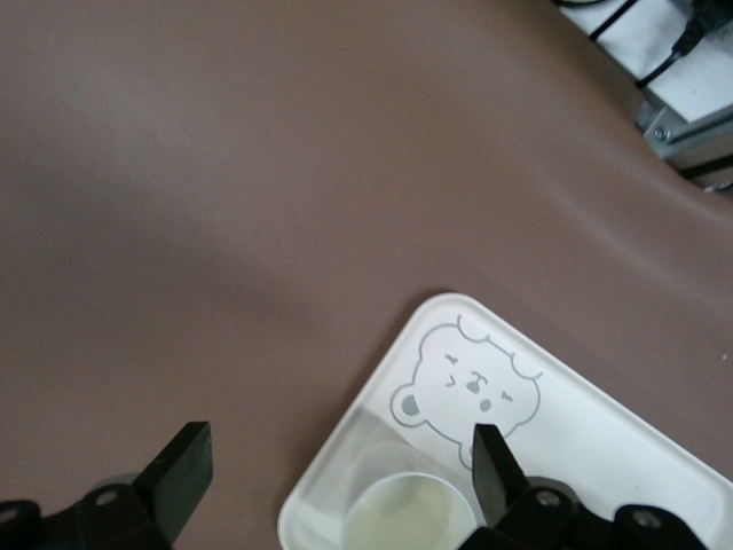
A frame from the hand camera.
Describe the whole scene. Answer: A white tray with a cartoon bear face drawn on it lies on a smooth brown surface, with a white cup near its corner. Two black gripper fingers reach in from the bottom edge. Black cables and part of a metal frame show in the top right corner.
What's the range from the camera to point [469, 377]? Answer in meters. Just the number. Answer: 0.324
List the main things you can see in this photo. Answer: Tray, cup, gripper fingers, brown surface, black cables, metal frame
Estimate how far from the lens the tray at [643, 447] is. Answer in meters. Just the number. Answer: 0.338
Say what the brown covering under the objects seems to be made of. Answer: It seems to be made of a smooth, leather-like sheet material.
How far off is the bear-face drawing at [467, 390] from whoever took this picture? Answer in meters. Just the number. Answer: 0.324
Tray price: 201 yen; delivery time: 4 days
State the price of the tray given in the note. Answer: 201 yen
